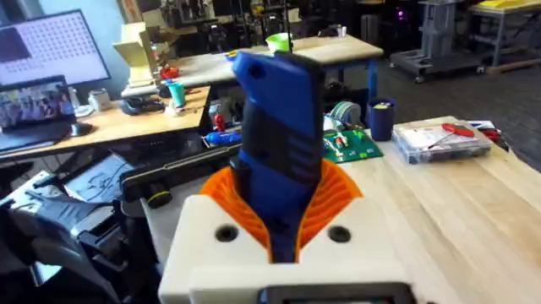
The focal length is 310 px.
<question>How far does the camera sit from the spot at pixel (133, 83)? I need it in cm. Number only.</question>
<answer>213.5</answer>
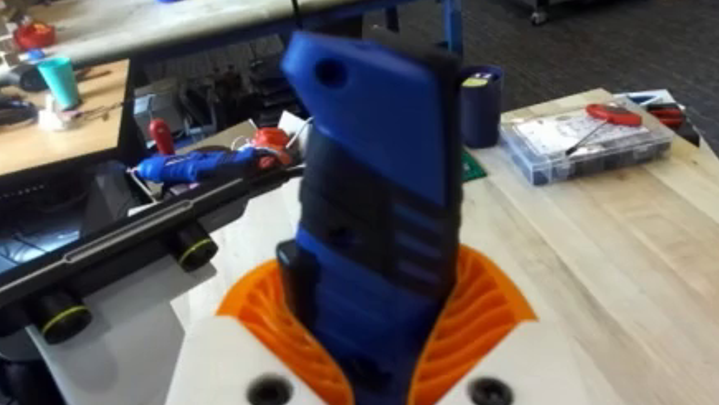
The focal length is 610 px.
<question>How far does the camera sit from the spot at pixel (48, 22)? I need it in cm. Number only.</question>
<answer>224.1</answer>
